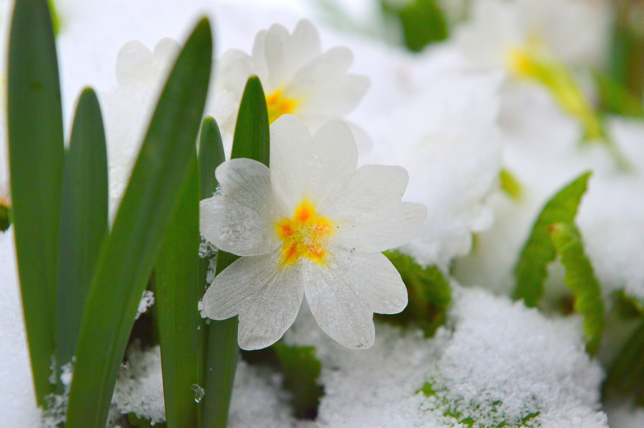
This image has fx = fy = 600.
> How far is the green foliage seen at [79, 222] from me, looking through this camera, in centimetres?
8.5 centimetres.
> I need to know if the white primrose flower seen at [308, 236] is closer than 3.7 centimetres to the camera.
No.
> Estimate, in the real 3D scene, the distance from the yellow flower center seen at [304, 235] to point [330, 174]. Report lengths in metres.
0.009 metres.
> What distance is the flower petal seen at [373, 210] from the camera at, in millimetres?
83 millimetres.
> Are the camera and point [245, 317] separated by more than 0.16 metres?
No.
